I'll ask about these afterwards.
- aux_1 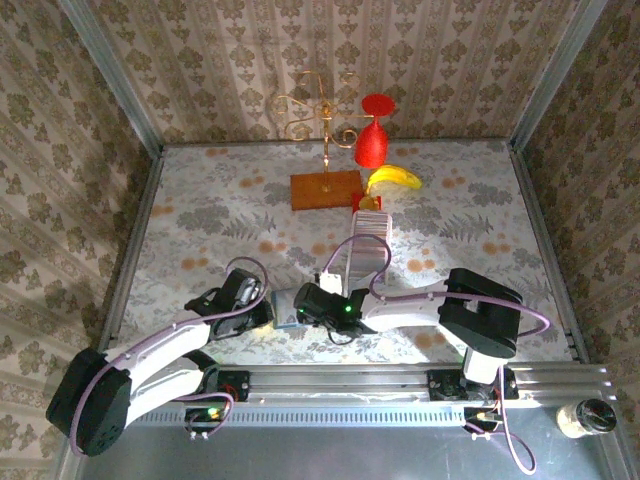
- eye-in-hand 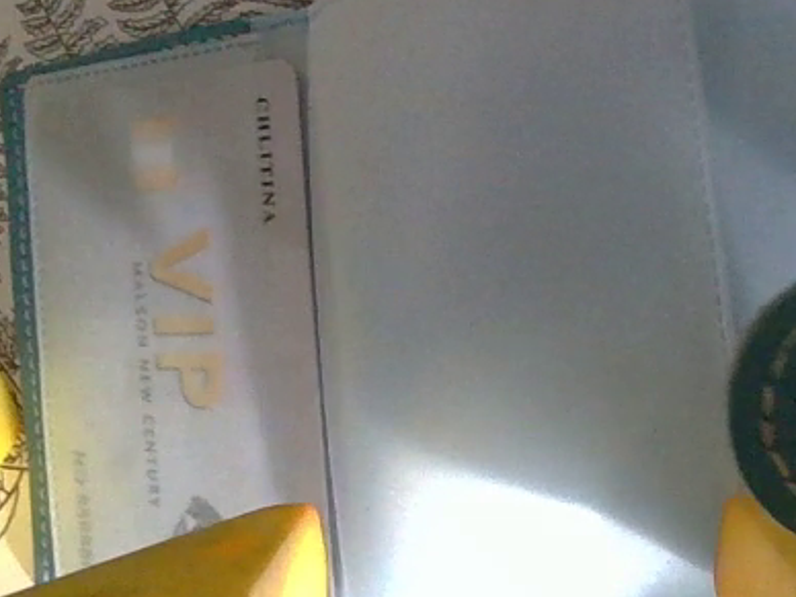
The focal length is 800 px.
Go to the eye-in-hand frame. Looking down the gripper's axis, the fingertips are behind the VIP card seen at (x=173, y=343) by 36 mm.
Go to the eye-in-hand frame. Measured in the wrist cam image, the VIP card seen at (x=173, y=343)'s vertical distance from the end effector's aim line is 5 mm up.
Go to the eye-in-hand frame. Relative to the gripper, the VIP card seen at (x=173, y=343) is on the left.
